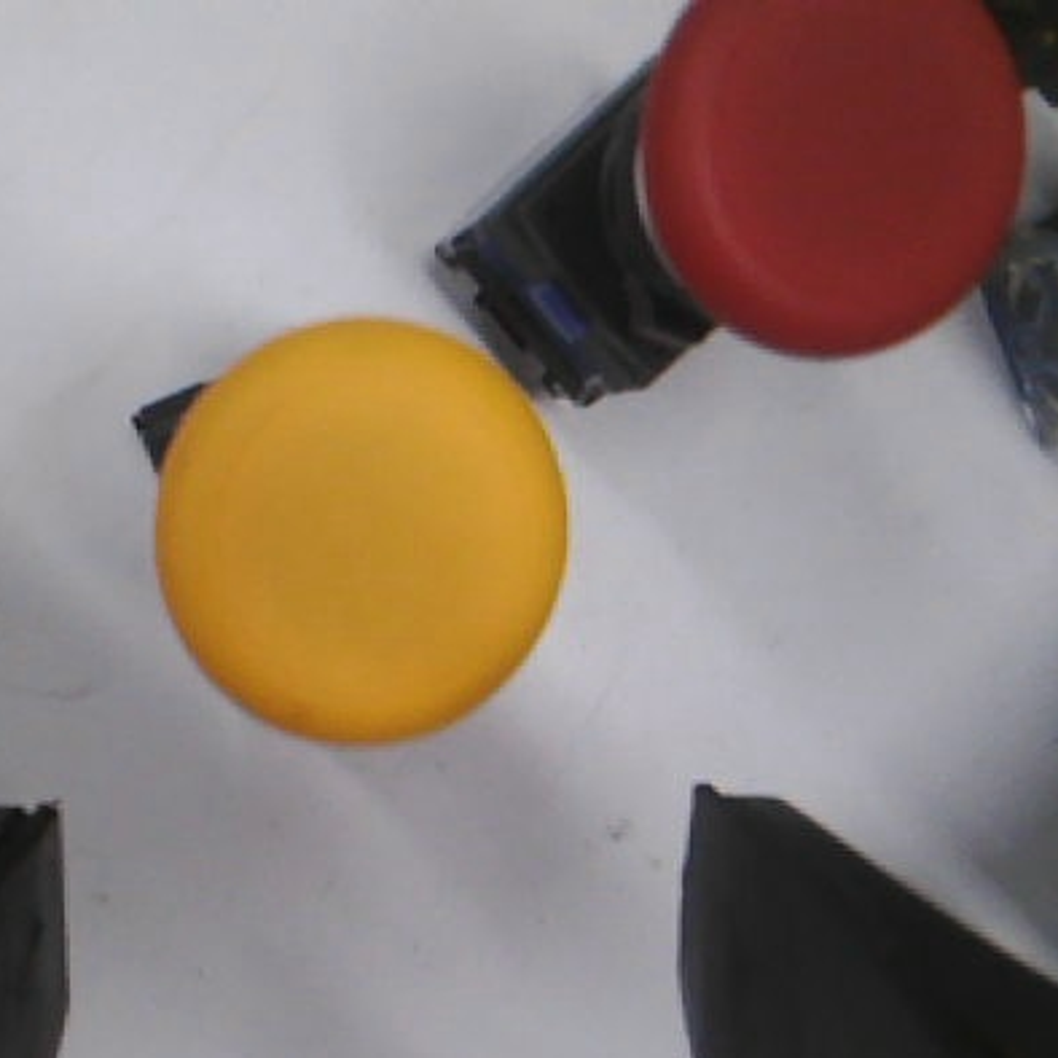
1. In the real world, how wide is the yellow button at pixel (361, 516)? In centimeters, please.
3.8
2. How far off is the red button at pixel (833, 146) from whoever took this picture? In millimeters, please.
123
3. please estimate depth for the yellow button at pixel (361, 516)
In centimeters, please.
11.8
